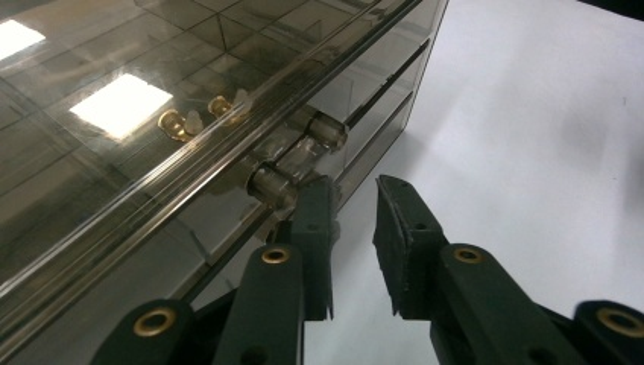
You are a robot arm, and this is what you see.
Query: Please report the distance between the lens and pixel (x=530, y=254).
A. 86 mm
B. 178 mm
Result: B. 178 mm
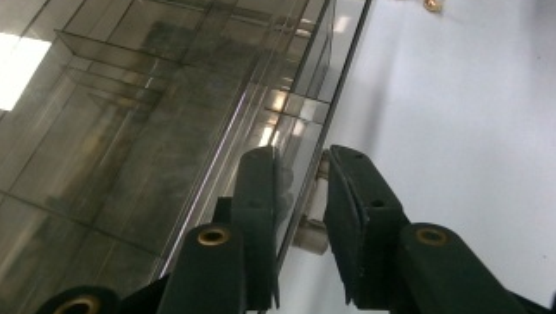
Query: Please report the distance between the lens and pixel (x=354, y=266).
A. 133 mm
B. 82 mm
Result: B. 82 mm
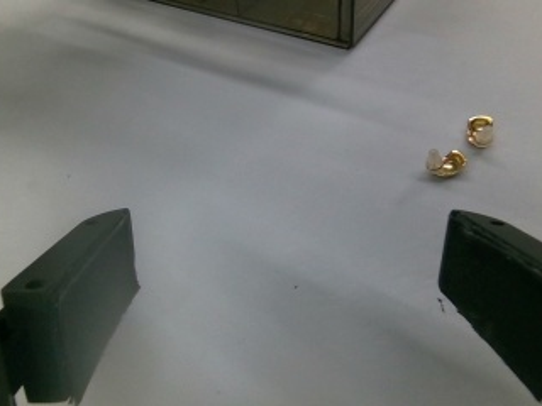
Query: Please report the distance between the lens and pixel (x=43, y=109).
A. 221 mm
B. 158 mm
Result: A. 221 mm
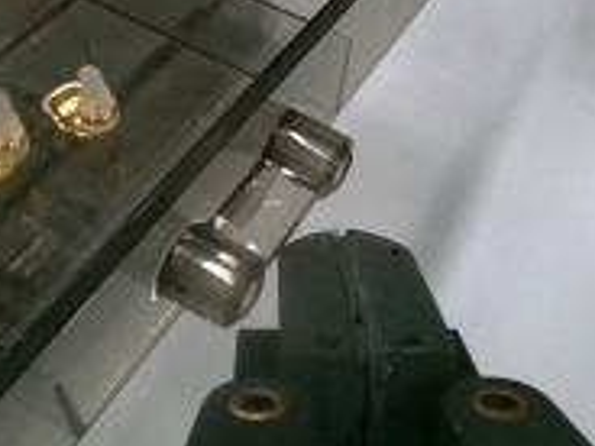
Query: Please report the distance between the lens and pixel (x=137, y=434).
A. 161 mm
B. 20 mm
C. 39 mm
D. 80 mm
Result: A. 161 mm
